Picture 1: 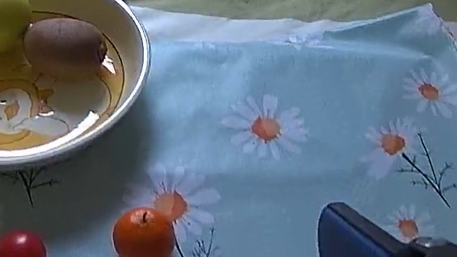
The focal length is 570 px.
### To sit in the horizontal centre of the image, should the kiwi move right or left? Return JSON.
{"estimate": "right"}

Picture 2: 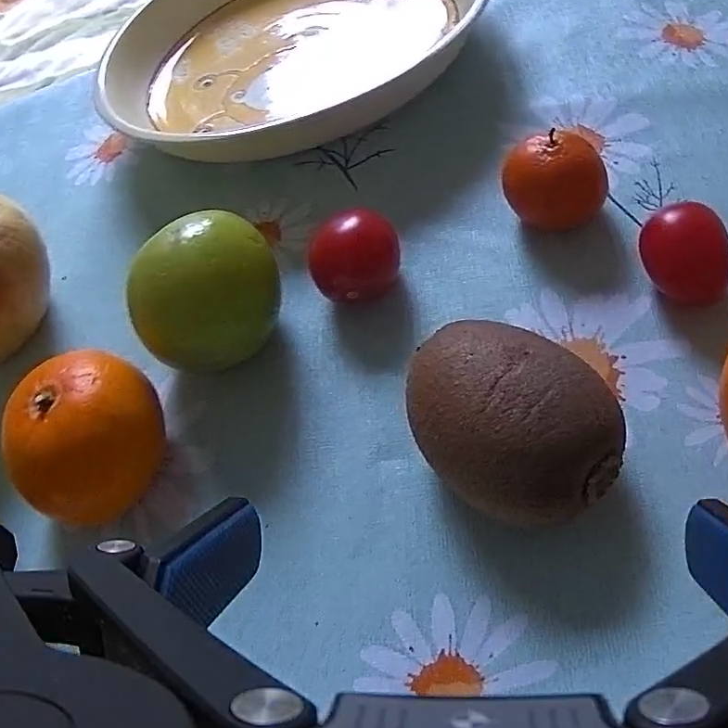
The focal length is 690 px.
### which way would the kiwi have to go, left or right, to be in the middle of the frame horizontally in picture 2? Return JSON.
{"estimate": "left"}

